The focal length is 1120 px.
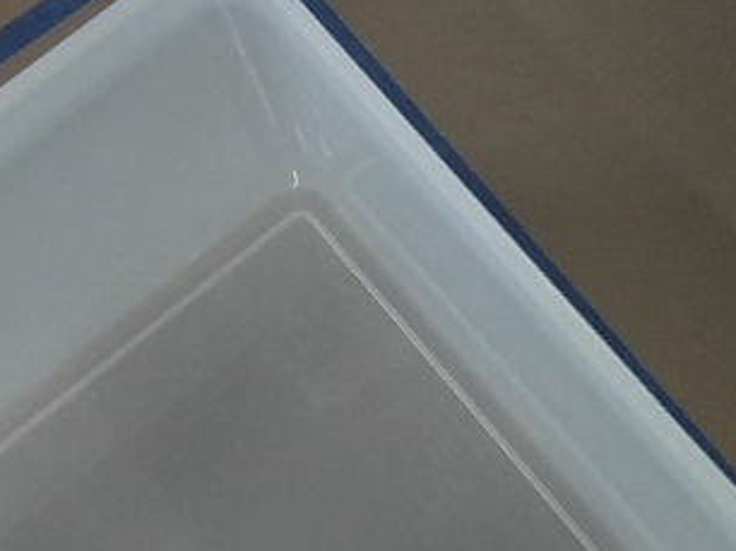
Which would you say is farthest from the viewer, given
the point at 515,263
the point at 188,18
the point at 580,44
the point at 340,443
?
the point at 580,44

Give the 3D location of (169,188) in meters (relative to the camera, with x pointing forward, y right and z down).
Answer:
(0.277, -0.048, -0.021)

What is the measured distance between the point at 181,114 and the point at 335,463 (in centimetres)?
9.8

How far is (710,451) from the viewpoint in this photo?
282 mm

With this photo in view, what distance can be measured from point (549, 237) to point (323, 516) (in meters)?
0.10

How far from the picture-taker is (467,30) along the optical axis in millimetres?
325

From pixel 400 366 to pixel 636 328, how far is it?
64 mm

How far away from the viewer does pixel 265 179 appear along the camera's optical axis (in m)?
0.30

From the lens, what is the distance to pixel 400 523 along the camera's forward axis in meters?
0.28

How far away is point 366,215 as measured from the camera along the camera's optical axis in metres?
0.31

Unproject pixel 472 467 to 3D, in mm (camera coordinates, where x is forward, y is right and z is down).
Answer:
(287, 27, 49)

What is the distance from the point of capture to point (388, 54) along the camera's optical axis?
325 millimetres

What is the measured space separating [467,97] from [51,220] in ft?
0.40

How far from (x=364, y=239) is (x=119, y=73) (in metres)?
0.10

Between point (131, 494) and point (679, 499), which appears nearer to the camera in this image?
point (679, 499)

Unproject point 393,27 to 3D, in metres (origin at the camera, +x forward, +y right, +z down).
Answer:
(0.328, 0.008, -0.073)

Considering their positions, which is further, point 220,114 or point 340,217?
point 340,217

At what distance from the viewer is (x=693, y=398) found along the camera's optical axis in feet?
0.94

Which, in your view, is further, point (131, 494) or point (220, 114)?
point (131, 494)

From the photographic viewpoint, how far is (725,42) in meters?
0.31

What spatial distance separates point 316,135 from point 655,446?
130 mm

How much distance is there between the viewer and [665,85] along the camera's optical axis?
313 millimetres

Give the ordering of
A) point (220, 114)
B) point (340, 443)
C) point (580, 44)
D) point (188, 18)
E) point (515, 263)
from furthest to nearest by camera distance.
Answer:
point (580, 44) → point (340, 443) → point (220, 114) → point (188, 18) → point (515, 263)
